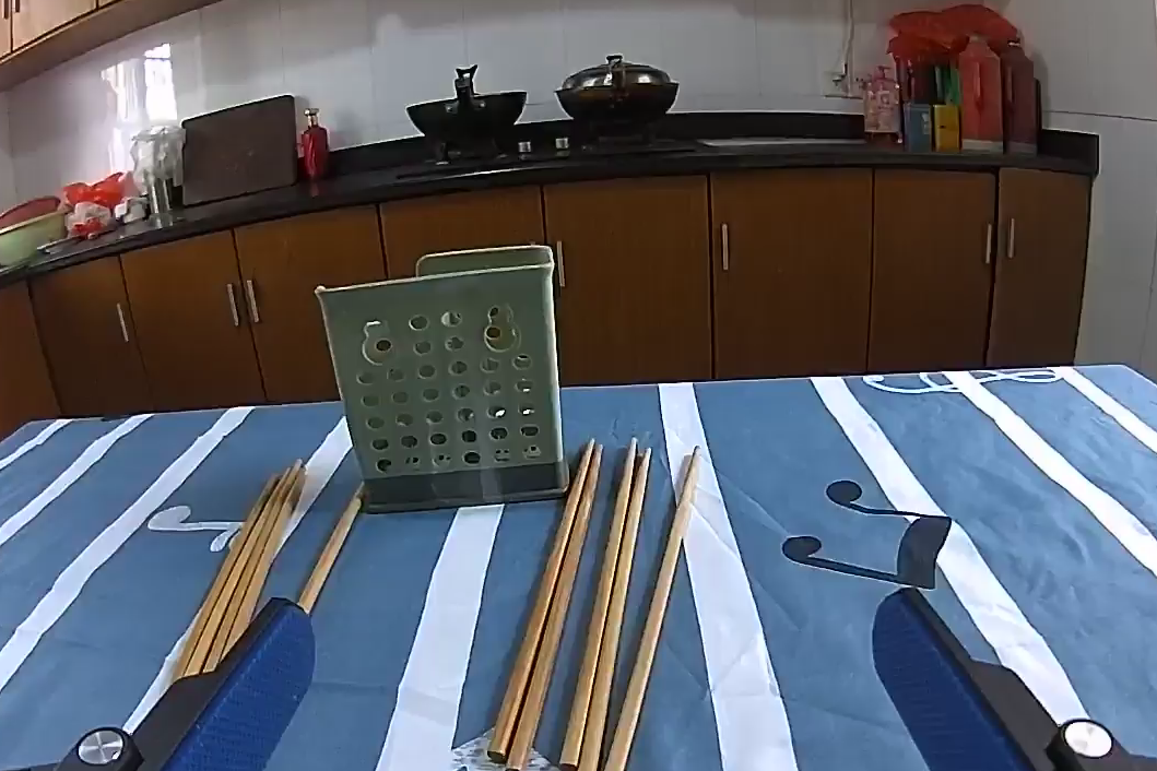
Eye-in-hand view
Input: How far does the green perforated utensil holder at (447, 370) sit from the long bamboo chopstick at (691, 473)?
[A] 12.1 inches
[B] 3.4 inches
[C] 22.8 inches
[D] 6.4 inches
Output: D
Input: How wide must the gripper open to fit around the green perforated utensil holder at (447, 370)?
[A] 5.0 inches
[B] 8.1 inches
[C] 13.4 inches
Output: A
